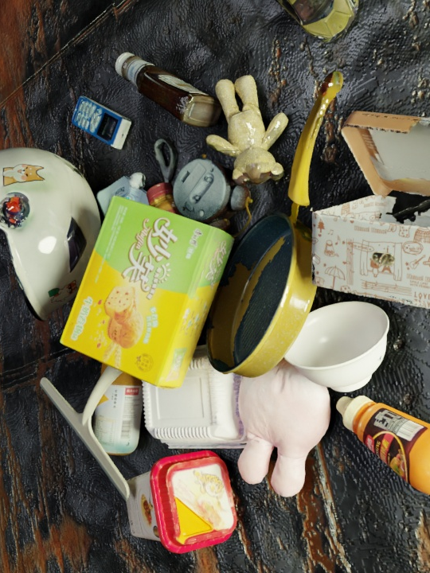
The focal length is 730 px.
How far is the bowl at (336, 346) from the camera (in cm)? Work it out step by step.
Edges: (367, 302), (318, 384)
Physical span ~ 10.5 cm
Span in pixels = sqrt((367 - 318)**2 + (384 - 302)**2) = 96 px
Distance from the camera = focal length * physical span / span in pixels = 730 * 10.5 / 96 = 79.8 cm
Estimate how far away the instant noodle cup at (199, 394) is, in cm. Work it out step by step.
Edges: (142, 397), (238, 397)
Physical span ~ 12.7 cm
Span in pixels = 238 - 142 = 96 px
Distance from the camera = focal length * physical span / span in pixels = 730 * 12.7 / 96 = 96.6 cm
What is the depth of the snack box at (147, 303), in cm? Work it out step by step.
Edges: (176, 214), (119, 370)
Physical span ~ 21.3 cm
Span in pixels = sqrt((176 - 119)**2 + (370 - 214)**2) = 166 px
Distance from the camera = focal length * physical span / span in pixels = 730 * 21.3 / 166 = 93.7 cm
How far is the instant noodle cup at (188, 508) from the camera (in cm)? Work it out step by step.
Edges: (127, 501), (235, 502)
Physical span ~ 14.2 cm
Span in pixels = sqrt((235 - 127)**2 + (502 - 501)**2) = 108 px
Distance from the camera = focal length * physical span / span in pixels = 730 * 14.2 / 108 = 96.0 cm
